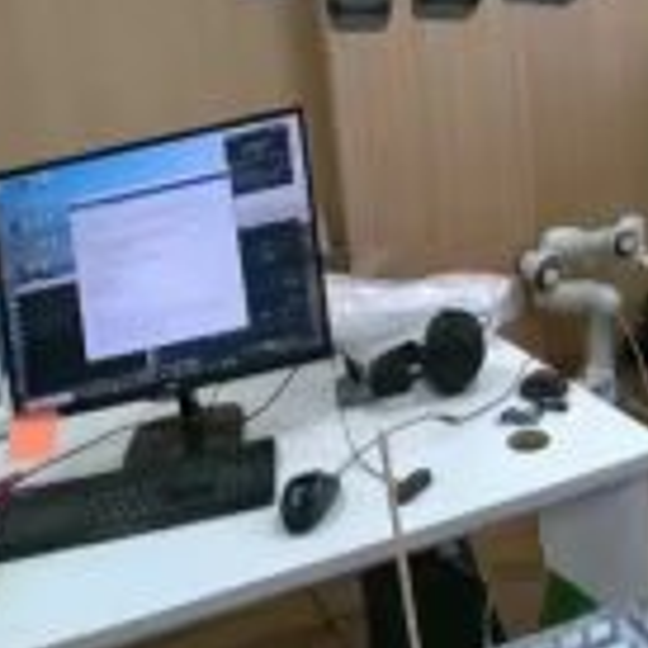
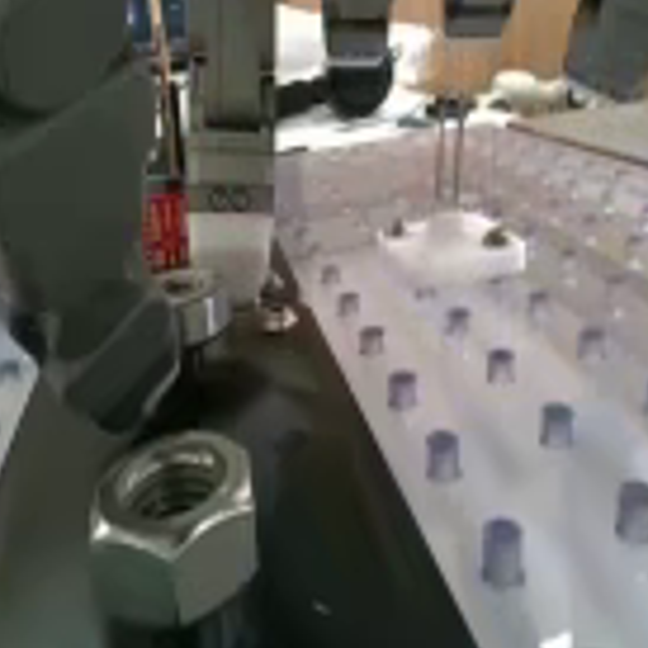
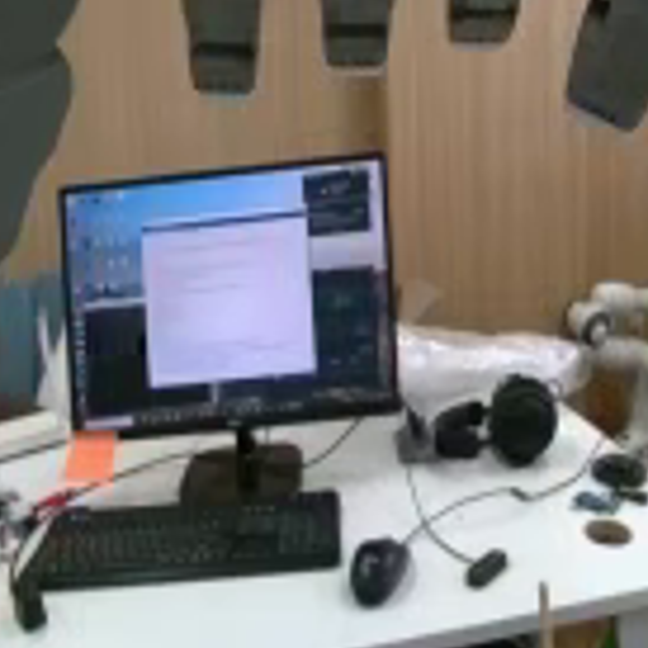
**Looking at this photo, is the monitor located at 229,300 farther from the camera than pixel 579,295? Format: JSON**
{"result": false}

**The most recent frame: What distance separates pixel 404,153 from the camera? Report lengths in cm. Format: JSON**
{"result_cm": 256.9}

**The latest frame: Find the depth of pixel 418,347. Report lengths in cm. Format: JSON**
{"result_cm": 114.1}

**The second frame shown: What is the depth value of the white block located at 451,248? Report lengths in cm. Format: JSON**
{"result_cm": 20.4}

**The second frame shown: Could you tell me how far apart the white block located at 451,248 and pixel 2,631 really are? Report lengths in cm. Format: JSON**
{"result_cm": 15.1}

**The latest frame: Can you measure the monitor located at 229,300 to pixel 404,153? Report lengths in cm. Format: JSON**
{"result_cm": 165.7}

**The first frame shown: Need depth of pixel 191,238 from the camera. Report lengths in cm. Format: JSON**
{"result_cm": 107.3}

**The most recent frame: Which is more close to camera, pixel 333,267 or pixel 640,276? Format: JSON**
{"result": "pixel 333,267"}

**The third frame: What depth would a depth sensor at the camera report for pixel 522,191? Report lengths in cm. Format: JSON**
{"result_cm": 265.1}

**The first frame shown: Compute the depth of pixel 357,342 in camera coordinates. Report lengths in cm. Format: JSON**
{"result_cm": 117.6}

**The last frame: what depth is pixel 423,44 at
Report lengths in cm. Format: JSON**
{"result_cm": 252.8}

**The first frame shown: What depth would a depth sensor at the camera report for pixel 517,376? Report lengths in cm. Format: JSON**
{"result_cm": 111.8}

